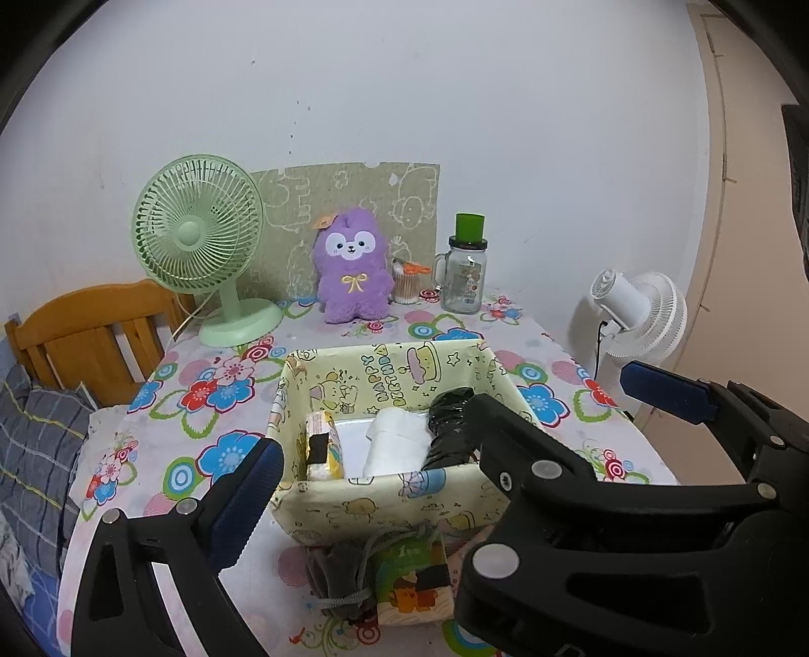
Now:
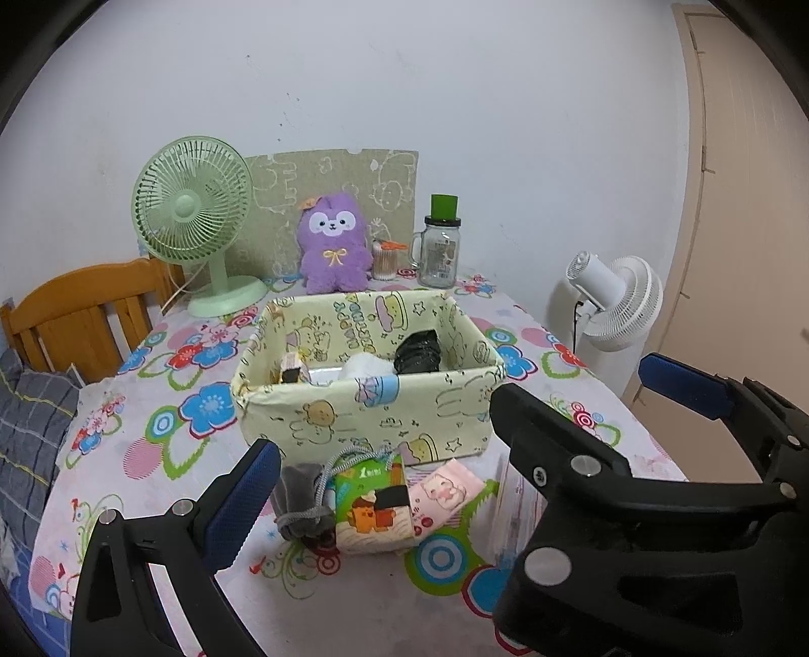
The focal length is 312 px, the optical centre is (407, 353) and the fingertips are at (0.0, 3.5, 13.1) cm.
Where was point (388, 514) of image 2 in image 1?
[429, 595]
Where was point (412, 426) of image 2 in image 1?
[454, 507]
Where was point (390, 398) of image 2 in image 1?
[434, 490]
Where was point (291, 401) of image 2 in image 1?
[329, 499]
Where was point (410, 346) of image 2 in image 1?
[447, 407]
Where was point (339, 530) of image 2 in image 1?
[380, 610]
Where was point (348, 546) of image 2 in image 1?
[390, 623]
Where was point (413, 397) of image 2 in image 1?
[458, 487]
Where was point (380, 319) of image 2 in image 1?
[412, 372]
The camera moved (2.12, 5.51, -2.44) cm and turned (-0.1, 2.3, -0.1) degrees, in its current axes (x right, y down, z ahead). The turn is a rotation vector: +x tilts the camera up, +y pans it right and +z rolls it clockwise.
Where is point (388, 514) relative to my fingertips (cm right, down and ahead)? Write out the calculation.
Match in image 1: (429, 595)
Lens distortion: too large to triangulate
Depth by eye ≈ 18.8 cm
Right of the camera ≈ -1.3 cm
Down from the camera ≈ 10.8 cm
From the fingertips = (right, down, depth) − fingertips = (-1.3, 10.8, 18.8) − (0.0, 3.5, 13.1) = (-1.3, 7.3, 5.7) cm
Would closing now pinch that exact spot? no
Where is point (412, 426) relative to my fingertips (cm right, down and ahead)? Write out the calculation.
Match in image 1: (454, 507)
Lens distortion: too large to triangulate
Depth by eye ≈ 22.7 cm
Right of the camera ≈ 0.4 cm
Down from the camera ≈ 5.5 cm
From the fingertips = (right, down, depth) − fingertips = (0.4, 5.5, 22.7) − (0.0, 3.5, 13.1) = (0.4, 2.0, 9.6) cm
Would closing now pinch that exact spot? no
